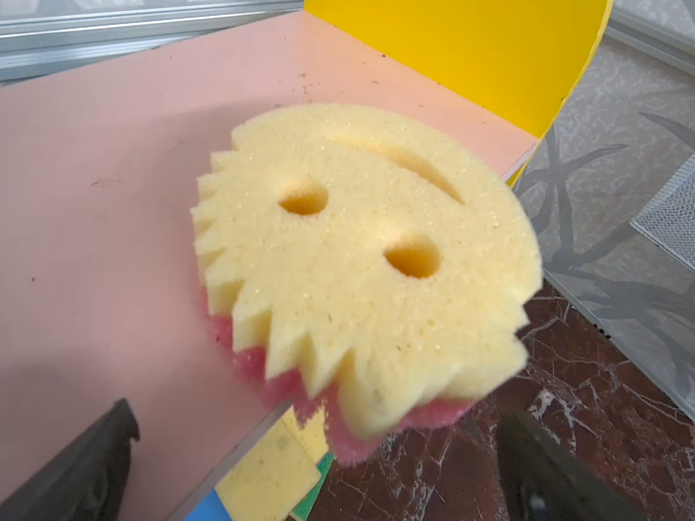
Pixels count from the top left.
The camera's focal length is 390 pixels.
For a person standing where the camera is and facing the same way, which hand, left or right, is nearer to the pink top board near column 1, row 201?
left
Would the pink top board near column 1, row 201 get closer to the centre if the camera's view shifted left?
yes
